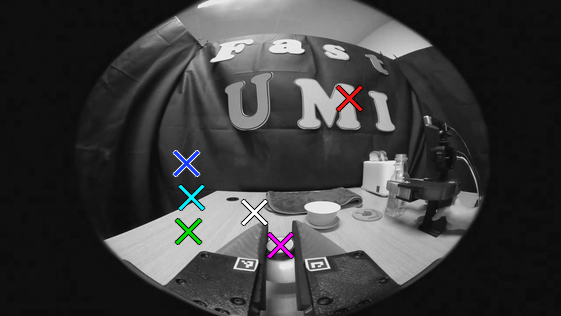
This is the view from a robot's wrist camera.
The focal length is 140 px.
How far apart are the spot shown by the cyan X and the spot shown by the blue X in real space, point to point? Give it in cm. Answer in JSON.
{"answer_cm": 20.3}

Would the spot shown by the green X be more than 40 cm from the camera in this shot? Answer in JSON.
{"answer": false}

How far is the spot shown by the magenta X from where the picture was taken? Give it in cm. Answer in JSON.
{"answer_cm": 9.6}

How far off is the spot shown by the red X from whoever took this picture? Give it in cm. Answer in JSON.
{"answer_cm": 63.2}

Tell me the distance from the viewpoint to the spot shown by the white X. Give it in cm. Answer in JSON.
{"answer_cm": 41.6}

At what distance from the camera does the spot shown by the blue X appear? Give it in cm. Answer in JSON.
{"answer_cm": 60.2}

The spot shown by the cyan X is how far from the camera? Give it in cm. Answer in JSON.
{"answer_cm": 61.1}

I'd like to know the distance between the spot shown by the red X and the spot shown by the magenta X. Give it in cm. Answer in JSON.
{"answer_cm": 80.6}

